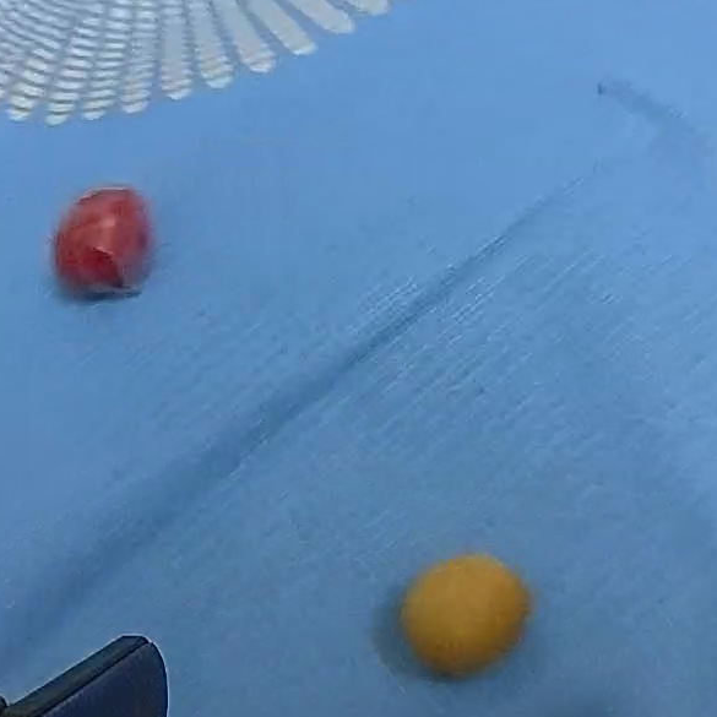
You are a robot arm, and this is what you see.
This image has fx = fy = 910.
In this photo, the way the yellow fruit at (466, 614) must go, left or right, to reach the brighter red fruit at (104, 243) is left.
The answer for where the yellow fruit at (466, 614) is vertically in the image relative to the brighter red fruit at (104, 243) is down.
